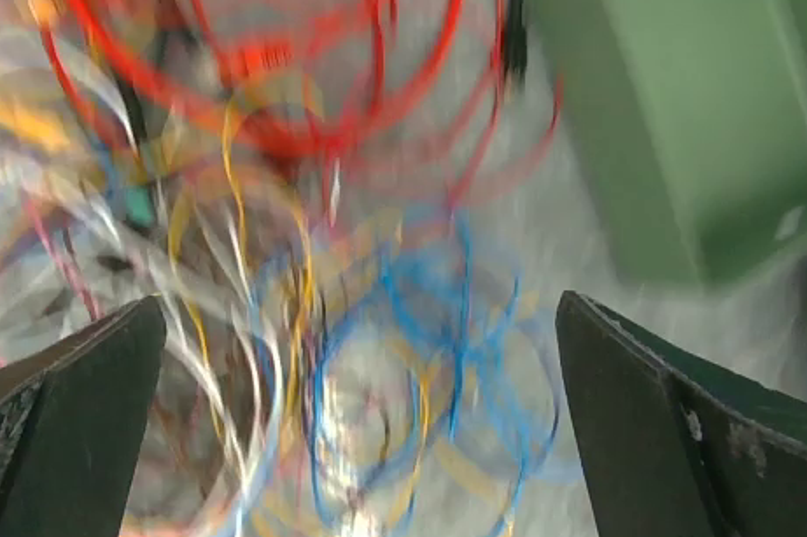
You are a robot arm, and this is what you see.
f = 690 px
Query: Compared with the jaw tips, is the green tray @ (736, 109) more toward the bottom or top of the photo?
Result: top
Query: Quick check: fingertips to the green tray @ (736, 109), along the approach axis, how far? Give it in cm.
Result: 23.6 centimetres
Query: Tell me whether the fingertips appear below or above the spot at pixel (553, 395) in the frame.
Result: above
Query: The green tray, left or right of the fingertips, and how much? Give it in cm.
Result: 22.4 centimetres right
